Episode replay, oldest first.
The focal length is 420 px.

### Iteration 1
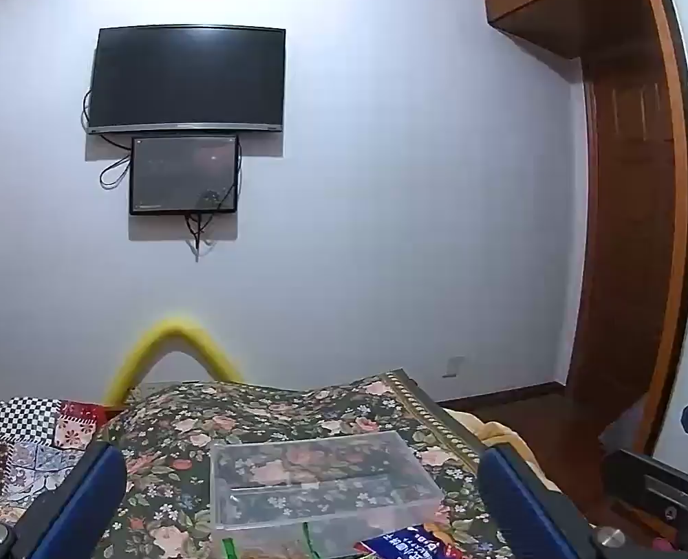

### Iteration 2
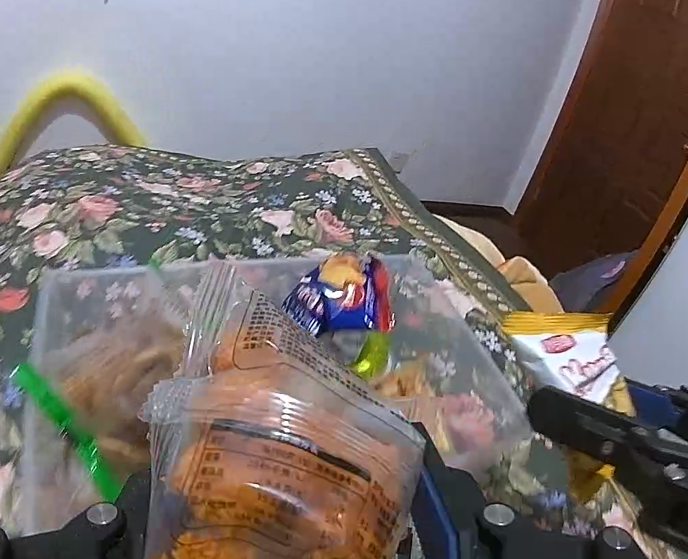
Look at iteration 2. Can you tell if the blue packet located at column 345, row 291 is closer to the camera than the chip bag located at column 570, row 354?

no

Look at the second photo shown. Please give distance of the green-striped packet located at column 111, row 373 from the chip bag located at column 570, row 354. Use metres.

0.19 m

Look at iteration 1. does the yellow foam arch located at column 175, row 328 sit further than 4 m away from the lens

no

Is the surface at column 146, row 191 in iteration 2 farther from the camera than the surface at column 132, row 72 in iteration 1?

no

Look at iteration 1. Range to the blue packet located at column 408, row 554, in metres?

0.35 m

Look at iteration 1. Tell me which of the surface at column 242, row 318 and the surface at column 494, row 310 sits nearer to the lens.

the surface at column 242, row 318

